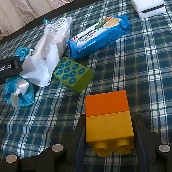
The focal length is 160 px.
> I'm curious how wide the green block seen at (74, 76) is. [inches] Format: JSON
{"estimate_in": 1.3}
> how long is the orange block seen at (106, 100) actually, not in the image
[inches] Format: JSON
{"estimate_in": 1.2}
